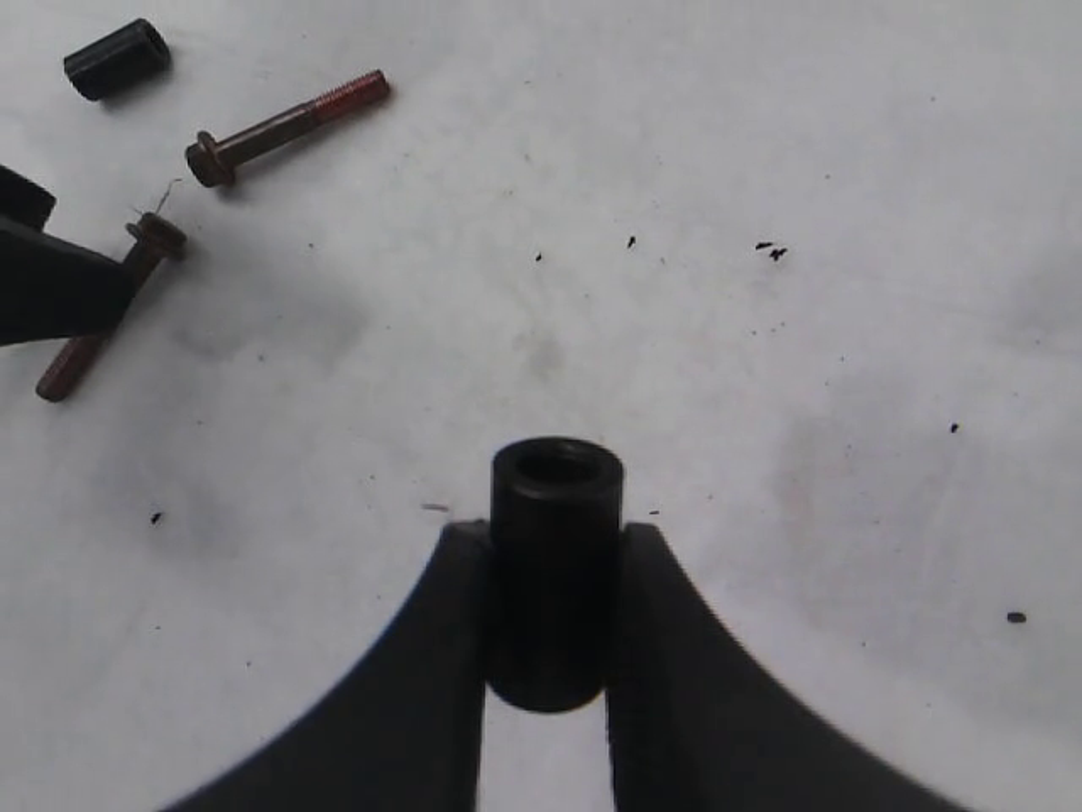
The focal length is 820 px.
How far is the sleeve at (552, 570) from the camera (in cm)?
11.0
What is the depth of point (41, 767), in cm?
25.2
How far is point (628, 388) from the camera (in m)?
0.245
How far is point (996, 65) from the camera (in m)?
0.246
